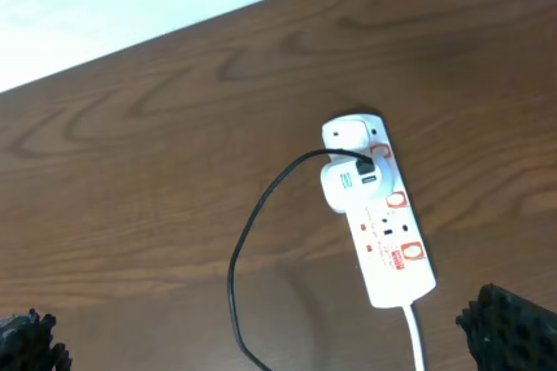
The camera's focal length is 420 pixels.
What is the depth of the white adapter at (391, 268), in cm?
42.8
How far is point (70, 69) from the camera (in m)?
0.637
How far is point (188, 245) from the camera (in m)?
0.511
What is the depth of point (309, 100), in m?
0.519
